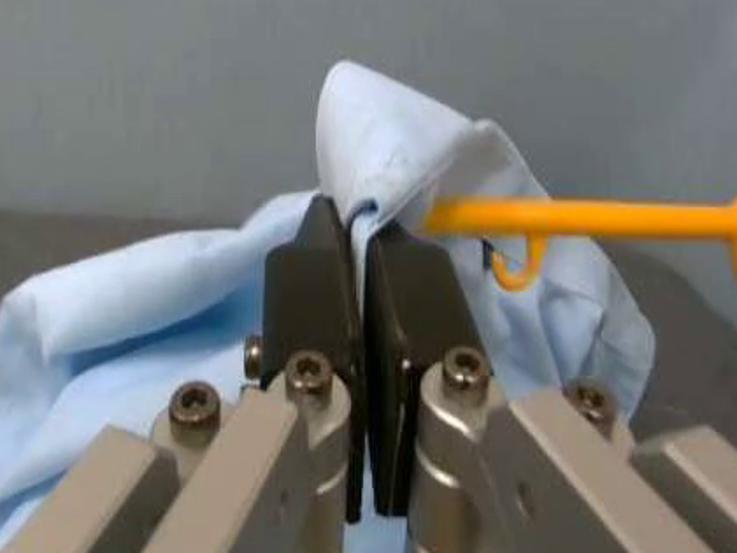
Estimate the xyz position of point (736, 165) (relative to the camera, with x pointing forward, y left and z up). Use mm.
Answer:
(668, -393, 91)

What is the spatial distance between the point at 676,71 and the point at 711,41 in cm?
3.8

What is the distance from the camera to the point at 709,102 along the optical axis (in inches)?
26.85

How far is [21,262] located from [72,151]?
0.330 feet

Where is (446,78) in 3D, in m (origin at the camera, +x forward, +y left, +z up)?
(0.611, -0.081, 0.157)

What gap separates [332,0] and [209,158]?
0.589 feet

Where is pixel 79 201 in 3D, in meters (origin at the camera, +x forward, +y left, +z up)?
(0.577, 0.311, 0.060)

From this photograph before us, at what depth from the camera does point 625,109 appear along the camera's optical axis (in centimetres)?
68.8

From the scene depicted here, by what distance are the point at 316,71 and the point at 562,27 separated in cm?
25.9

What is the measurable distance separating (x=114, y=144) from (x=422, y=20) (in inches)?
12.84

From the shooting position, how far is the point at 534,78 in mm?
639

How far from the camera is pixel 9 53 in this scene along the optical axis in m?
0.48

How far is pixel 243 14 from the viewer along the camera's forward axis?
520 millimetres

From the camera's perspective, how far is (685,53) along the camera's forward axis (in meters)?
0.66

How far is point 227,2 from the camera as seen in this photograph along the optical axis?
0.51 metres

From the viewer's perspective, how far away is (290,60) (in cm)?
55.7

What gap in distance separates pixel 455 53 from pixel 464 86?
33 mm

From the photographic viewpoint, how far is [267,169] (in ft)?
2.02
